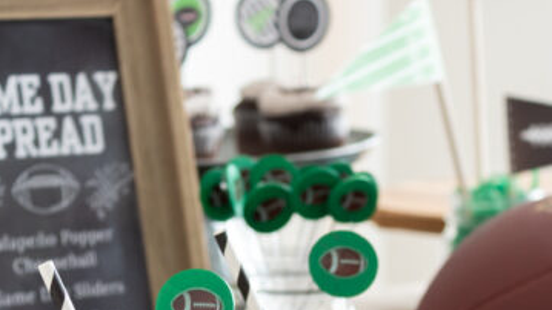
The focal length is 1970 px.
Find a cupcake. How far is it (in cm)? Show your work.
Position in the image: (300, 120)
Opposite edges: (260, 115), (348, 126)
Size in pixels = sqrt((348 - 260)^2 + (126 - 115)^2) = 89 px
Actual size ≈ 6.1 cm
Depth = focal length * actual size / size in pixels = 1970 * 6.1 / 89 = 135.0 cm
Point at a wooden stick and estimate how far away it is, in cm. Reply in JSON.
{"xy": [478, 85], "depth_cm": 133.1}
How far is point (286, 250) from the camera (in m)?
0.992
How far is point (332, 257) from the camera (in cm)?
78.8
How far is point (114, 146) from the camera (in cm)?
101.6
